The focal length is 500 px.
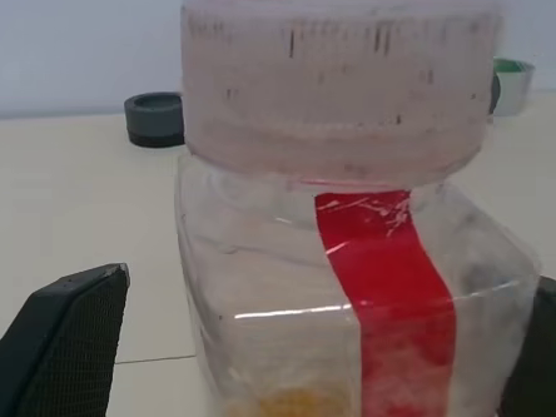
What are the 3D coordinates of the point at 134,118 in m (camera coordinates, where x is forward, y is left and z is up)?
(0.439, 0.128, 0.080)

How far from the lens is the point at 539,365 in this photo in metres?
0.076

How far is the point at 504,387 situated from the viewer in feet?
0.268

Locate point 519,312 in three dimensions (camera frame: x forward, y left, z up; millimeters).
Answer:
(78, -38, -16)

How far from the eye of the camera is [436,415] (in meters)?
0.076

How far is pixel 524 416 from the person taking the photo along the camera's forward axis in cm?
7.8

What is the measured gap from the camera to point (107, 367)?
0.084 meters

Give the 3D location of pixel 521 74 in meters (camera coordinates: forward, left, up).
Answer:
(0.519, -0.247, 0.136)

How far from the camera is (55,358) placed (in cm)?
6.4

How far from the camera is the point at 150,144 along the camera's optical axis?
1.432ft

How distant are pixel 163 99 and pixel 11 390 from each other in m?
0.449

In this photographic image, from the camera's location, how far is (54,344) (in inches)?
2.53

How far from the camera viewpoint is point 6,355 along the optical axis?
0.061 meters
